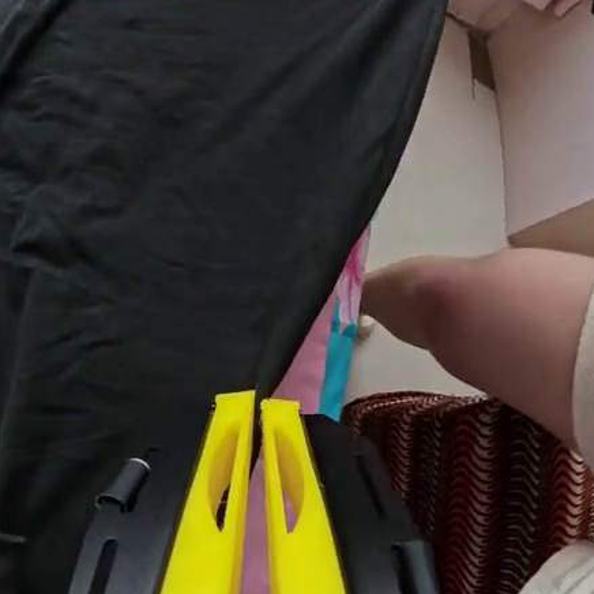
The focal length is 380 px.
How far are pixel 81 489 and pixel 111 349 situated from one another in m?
0.092

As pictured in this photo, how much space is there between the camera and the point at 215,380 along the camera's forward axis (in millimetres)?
242

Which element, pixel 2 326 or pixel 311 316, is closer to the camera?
pixel 2 326

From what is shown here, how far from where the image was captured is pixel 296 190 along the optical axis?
30.6 cm

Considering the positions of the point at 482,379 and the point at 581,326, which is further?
the point at 482,379

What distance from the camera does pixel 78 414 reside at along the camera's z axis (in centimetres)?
20.3

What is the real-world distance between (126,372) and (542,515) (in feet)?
1.646

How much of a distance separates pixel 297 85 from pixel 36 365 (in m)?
0.316

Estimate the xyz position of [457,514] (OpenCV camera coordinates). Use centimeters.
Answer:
(23.4, 29.1, 45.2)

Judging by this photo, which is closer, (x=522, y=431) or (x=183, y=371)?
(x=183, y=371)

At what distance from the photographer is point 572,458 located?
403 millimetres

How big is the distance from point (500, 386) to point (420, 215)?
886 millimetres

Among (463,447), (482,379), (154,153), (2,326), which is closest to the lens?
(2,326)

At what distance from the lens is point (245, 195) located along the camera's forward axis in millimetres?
289

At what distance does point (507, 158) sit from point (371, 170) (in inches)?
50.77

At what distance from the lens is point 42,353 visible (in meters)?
0.205

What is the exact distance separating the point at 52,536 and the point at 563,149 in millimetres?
1470

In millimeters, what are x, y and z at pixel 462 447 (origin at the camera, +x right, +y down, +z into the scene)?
(235, 197, 476)

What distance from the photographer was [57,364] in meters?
0.207

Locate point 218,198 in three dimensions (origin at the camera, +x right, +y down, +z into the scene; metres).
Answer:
(-0.056, -0.075, 0.280)

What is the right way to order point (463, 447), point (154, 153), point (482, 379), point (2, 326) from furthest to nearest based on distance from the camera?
1. point (463, 447)
2. point (482, 379)
3. point (154, 153)
4. point (2, 326)

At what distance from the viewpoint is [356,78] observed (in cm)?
36.8

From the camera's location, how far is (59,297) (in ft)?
0.724
